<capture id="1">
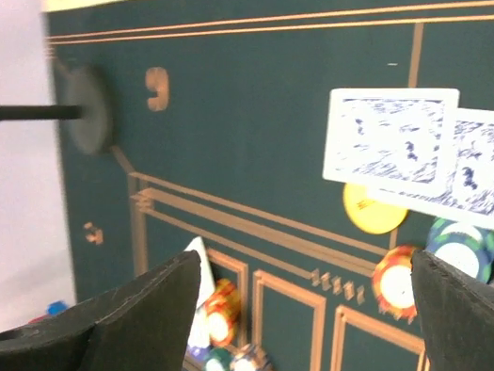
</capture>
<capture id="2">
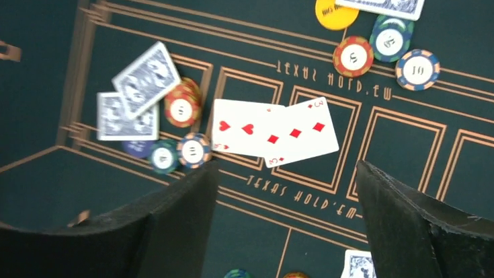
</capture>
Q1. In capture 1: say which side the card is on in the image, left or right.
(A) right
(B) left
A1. A

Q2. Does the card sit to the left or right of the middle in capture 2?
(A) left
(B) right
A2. A

